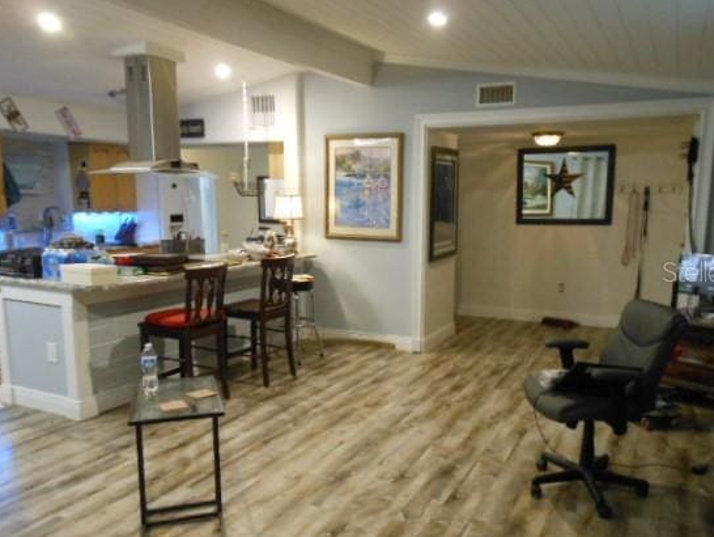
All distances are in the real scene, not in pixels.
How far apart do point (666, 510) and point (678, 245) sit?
3.92 metres

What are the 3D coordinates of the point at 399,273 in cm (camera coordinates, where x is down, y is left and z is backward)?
(4, -41, -523)

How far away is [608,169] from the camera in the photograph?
5890mm

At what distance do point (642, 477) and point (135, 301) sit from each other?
3453 millimetres

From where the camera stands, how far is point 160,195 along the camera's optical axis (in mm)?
5804

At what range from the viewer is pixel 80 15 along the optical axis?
352 centimetres

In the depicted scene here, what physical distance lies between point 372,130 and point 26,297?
3.17 meters

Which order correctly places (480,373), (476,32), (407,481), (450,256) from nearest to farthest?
(407,481), (476,32), (480,373), (450,256)

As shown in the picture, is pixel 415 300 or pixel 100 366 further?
pixel 415 300

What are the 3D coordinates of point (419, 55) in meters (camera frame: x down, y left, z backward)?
(-1.86, -0.54, -4.75)

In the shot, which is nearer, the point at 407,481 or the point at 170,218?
the point at 407,481

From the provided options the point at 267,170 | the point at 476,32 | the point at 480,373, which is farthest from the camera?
the point at 267,170

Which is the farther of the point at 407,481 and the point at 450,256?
the point at 450,256

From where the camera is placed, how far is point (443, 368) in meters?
4.72

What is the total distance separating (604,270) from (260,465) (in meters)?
4.63

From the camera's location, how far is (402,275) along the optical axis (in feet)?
17.1

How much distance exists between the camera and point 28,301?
3733mm

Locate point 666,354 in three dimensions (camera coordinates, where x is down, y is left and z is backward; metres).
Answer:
(0.41, -1.46, -2.54)

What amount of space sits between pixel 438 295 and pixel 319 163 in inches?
70.1

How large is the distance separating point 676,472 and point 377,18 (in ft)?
10.8

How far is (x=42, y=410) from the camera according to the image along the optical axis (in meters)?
3.77

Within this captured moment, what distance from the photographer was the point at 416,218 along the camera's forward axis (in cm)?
505

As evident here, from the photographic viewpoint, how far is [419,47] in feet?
14.4
